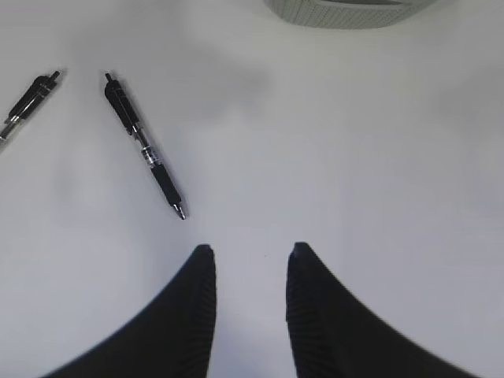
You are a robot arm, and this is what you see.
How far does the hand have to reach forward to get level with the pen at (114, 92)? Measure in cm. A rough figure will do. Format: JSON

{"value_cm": 25}

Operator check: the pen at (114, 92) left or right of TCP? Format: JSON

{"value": "left"}

